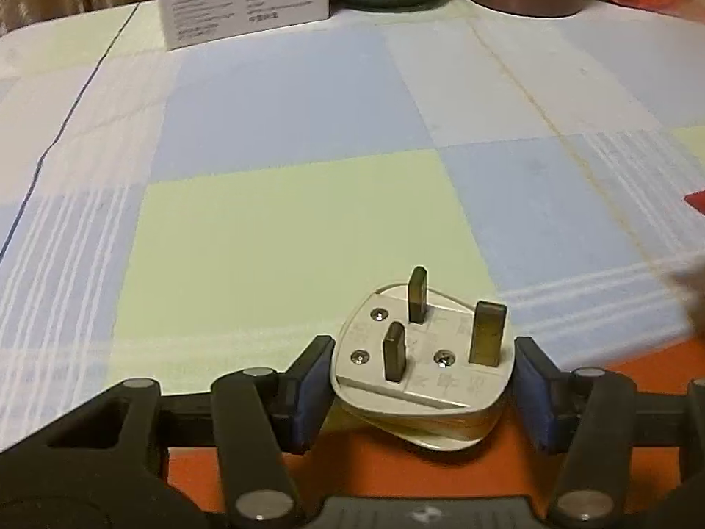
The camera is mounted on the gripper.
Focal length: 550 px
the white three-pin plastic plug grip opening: 5 cm.
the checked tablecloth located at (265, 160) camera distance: 26 cm.
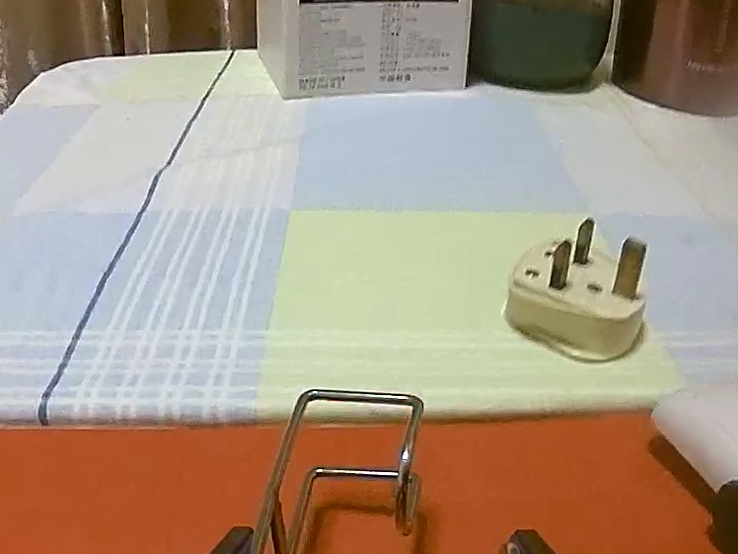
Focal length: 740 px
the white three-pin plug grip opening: 5 cm.
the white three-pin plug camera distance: 26 cm.
